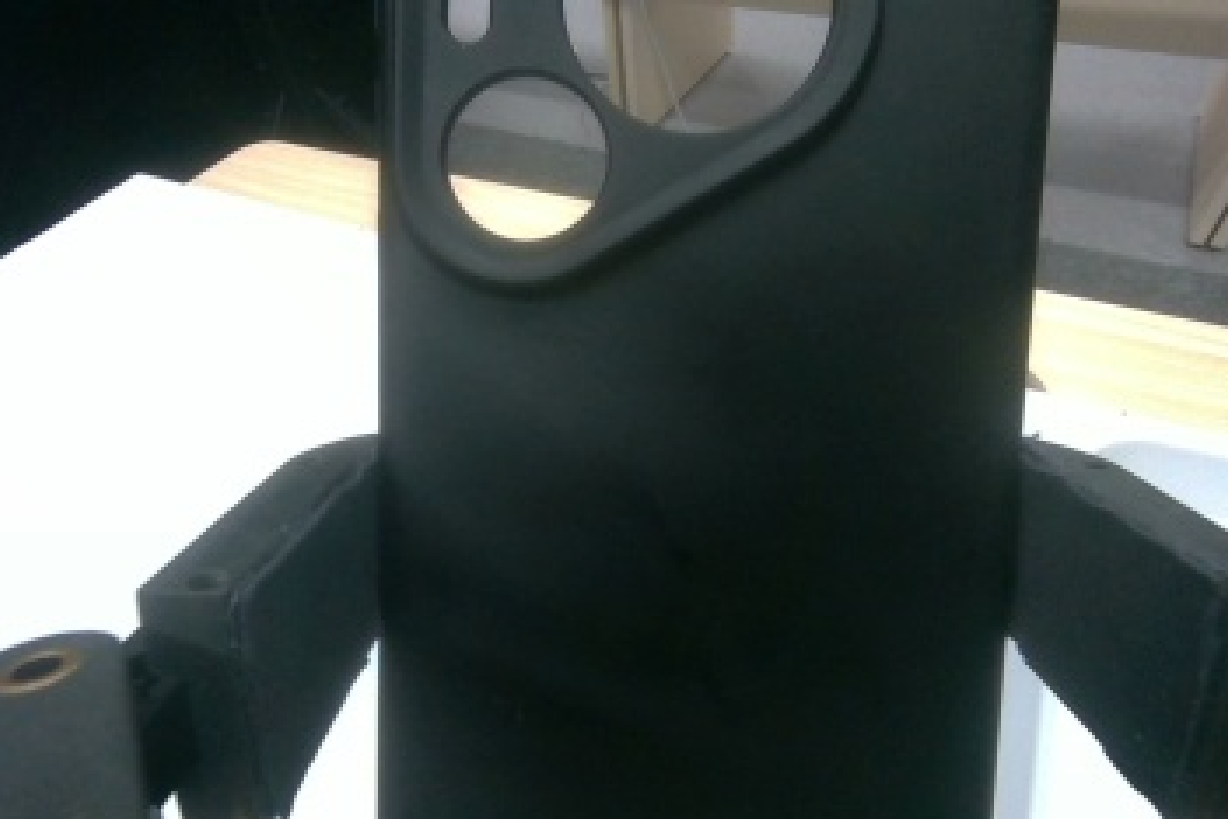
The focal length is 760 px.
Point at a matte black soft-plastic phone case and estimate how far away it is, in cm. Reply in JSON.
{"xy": [701, 390], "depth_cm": 7.8}
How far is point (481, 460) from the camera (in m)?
0.08
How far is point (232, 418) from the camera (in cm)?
34.9
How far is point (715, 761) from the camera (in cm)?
8.4
